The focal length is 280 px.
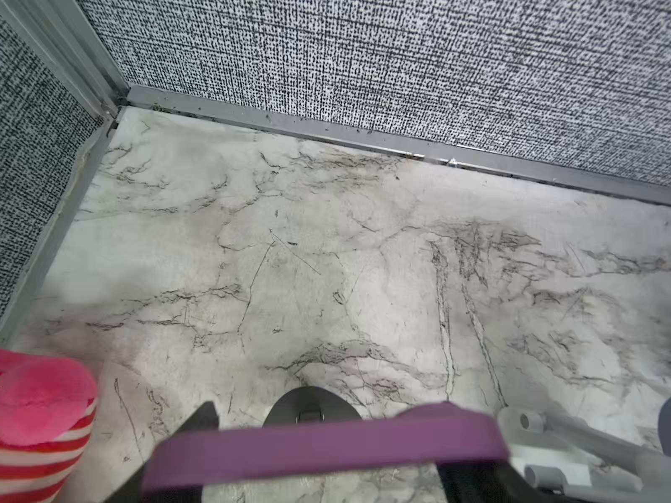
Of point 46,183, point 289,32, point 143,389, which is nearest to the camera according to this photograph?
point 143,389

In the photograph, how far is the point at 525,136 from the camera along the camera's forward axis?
317 mm

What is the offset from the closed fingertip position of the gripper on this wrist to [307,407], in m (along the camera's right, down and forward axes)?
(-0.017, 0.060, 0.122)

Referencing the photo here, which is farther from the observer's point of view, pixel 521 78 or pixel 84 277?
pixel 521 78

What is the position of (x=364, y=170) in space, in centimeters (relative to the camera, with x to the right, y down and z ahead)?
(2.9, -7.6, 29.0)

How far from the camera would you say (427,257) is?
266mm

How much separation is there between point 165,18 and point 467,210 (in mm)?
336

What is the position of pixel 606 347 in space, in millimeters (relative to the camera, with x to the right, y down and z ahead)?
(236, 78, 254)

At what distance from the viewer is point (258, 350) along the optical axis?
0.226 metres

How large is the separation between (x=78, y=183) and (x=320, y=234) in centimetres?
28.5

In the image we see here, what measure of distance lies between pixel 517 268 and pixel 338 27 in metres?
0.260

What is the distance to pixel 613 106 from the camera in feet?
0.907

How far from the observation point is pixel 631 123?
28.8 centimetres

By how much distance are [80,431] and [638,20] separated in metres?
0.466

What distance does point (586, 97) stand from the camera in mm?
274

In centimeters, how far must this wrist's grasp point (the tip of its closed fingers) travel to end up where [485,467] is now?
4.8

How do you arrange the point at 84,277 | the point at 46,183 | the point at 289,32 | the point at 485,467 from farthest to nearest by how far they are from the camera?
1. the point at 46,183
2. the point at 289,32
3. the point at 84,277
4. the point at 485,467

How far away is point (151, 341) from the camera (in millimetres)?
220

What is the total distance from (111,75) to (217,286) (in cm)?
26.2

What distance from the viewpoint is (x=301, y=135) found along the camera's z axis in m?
0.315

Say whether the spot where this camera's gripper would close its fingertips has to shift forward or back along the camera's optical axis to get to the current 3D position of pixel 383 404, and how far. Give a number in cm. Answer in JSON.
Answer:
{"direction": "forward", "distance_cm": 12.9}

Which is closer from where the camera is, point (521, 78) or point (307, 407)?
point (307, 407)

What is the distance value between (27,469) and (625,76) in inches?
19.53

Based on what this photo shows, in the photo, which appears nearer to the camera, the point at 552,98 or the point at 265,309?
the point at 265,309

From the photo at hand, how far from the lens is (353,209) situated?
0.275 meters

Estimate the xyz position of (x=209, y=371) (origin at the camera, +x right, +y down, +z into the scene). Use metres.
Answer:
(-0.101, 0.090, 0.218)

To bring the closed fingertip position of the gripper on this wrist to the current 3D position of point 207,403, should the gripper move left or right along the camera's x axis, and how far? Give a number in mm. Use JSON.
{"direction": "left", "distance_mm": 37}
